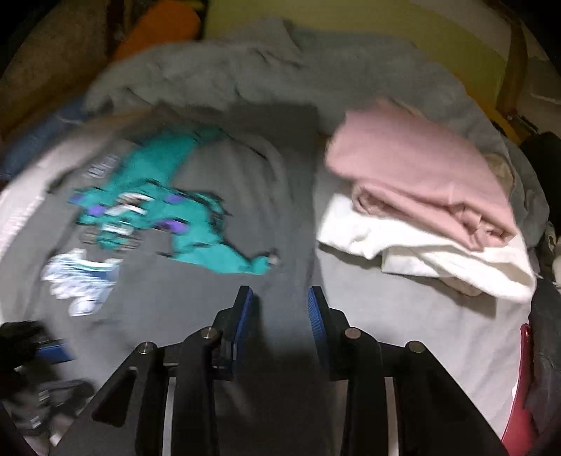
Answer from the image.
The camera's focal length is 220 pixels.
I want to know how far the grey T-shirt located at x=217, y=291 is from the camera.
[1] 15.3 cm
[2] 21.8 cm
1
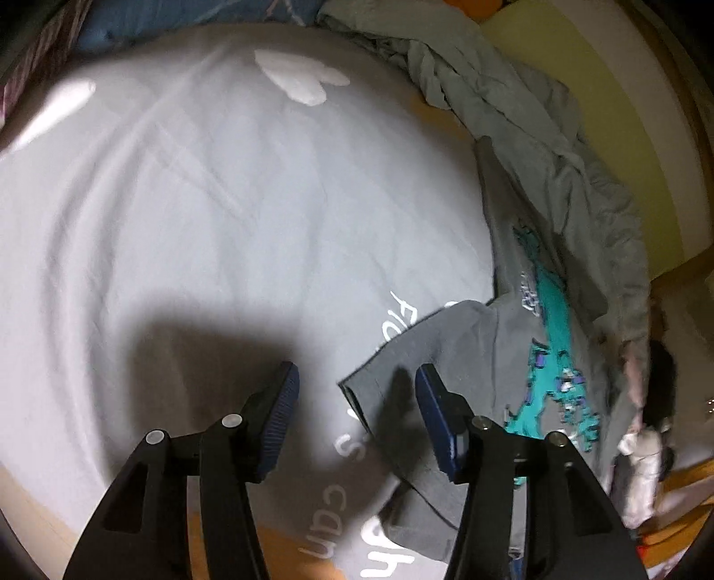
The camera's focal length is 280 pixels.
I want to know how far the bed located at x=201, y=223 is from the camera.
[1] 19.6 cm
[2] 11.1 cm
2
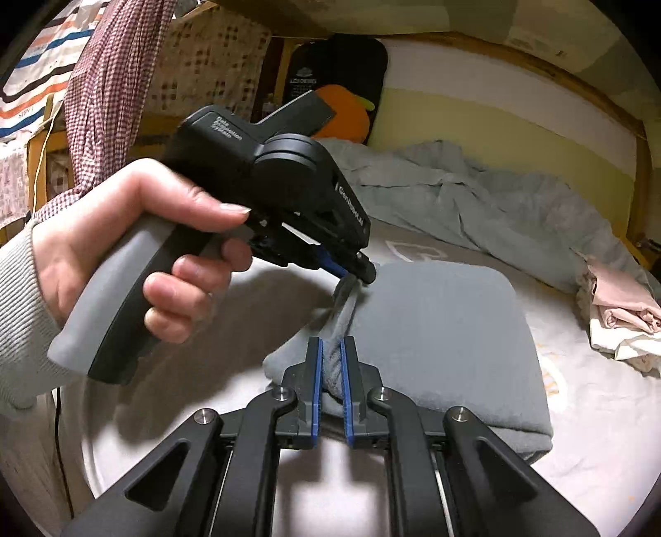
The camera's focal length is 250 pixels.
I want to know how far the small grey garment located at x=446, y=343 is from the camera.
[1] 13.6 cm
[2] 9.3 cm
1
